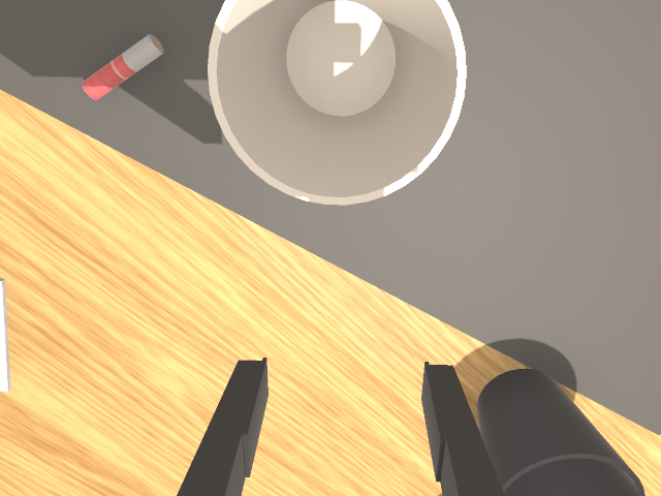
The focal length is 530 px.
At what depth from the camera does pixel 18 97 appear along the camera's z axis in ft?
0.93

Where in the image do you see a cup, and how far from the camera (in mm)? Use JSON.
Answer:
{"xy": [337, 91], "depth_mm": 272}

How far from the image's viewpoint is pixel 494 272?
31.5cm

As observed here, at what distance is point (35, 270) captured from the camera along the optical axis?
1.064 feet

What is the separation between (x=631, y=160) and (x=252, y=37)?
0.21 meters

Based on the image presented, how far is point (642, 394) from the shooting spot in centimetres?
34.7

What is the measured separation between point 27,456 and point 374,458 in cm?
24.6

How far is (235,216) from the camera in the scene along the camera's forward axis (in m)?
0.31

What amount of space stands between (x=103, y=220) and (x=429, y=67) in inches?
8.06

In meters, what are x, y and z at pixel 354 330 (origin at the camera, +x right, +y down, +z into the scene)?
(0.015, 0.052, 0.334)

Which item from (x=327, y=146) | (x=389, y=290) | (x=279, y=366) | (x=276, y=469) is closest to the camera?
(x=327, y=146)

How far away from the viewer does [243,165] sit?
294mm

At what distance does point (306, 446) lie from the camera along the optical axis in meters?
0.37

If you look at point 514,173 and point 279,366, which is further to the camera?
point 279,366

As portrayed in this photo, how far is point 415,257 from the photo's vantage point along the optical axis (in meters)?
0.31

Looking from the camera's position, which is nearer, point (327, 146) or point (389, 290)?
point (327, 146)

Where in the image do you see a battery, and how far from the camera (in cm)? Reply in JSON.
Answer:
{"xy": [123, 67], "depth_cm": 26.5}

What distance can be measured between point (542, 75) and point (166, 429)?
1.065 ft

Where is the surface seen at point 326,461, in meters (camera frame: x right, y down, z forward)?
(-0.002, 0.152, 0.379)
